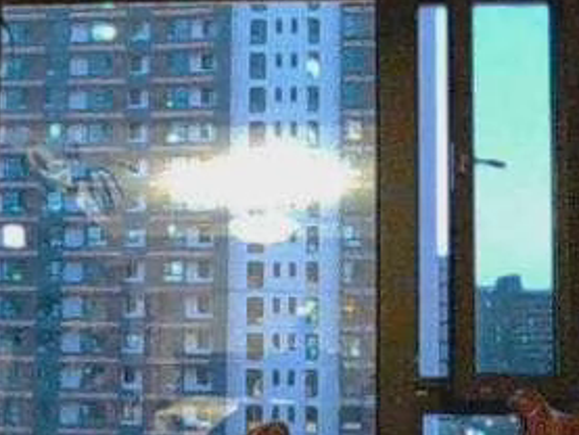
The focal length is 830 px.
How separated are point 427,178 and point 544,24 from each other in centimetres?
58.8

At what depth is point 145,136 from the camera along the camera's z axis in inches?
103.70

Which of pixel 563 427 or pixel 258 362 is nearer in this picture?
pixel 563 427

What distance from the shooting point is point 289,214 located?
8.638 feet

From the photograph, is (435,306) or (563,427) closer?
(563,427)

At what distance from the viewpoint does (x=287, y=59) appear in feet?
8.905

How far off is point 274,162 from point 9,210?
2.809ft

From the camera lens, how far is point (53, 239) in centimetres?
255.4

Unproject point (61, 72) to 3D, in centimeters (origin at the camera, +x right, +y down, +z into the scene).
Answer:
(-73.5, -46.6, 264.2)

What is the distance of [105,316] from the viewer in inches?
99.54

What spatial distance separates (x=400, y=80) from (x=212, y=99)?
1.944 ft

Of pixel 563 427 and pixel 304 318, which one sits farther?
pixel 304 318

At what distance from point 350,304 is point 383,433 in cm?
41.1

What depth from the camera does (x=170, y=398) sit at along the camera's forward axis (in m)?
2.505

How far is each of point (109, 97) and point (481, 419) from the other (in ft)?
5.034

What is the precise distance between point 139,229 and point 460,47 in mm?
1089

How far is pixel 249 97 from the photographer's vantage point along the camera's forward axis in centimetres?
268.4

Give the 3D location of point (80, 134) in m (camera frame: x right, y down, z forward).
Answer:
(-0.671, -0.264, 2.616)

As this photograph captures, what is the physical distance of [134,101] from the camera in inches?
104.29

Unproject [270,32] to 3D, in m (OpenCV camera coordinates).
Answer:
(-0.071, -0.582, 2.723)

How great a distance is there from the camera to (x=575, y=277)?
260.3cm
